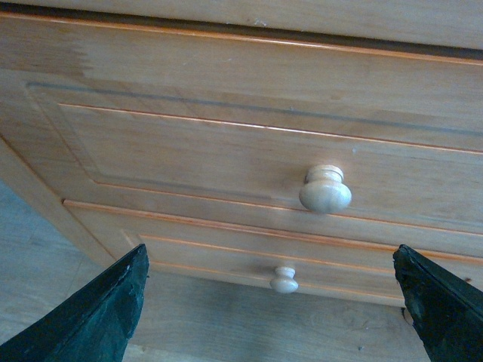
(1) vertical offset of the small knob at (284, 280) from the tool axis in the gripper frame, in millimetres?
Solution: Shift 141 mm down.
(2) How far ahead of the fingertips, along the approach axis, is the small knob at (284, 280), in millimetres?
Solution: Around 116 mm to go.
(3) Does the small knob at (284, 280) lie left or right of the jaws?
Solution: I'd say right.
